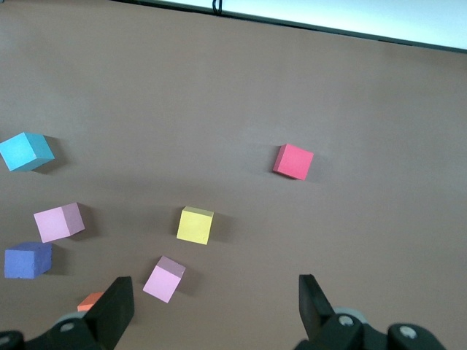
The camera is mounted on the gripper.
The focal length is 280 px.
<question>With the photo rotated by one half turn, is the yellow block seen at [195, 220] to the left or right of the pink cube seen at [294, 160]?</question>
<answer>Right</answer>
<question>Seen from the camera, does reaching the pink cube seen at [294, 160] from its left put the hand between the yellow block seen at [195, 220] and the pink cube seen at [294, 160]?</question>
<answer>Yes</answer>
<question>Once the picture is rotated 180 degrees, which would have the smaller top-origin y pixel value, the yellow block seen at [195, 220] or the pink cube seen at [294, 160]?</question>
<answer>The yellow block</answer>
